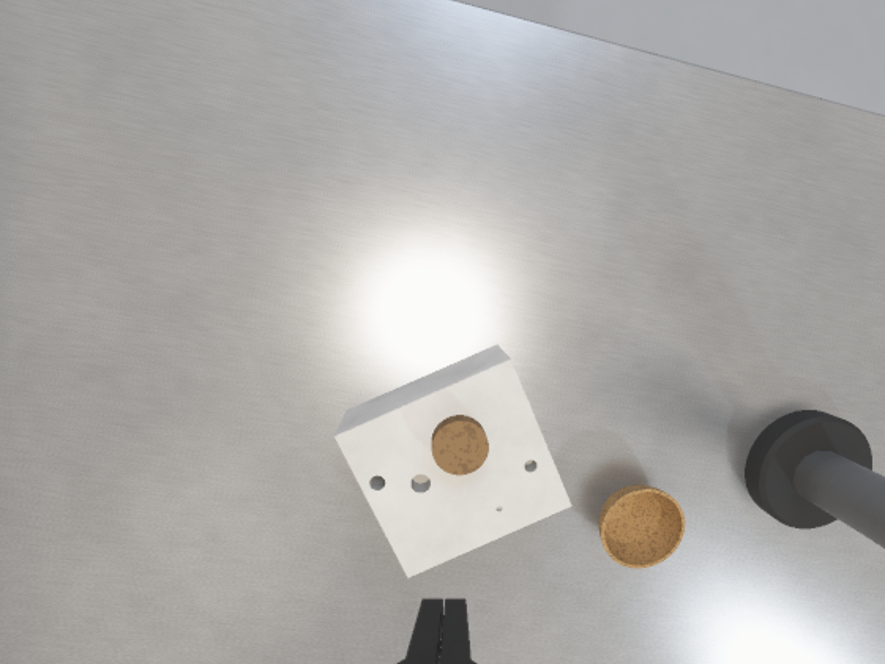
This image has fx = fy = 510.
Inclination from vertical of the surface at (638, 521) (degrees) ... 90 degrees
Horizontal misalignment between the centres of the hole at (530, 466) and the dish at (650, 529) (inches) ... 4 inches
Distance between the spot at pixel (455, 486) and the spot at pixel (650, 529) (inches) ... 7 inches
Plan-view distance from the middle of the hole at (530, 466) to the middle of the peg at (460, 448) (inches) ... 2 inches
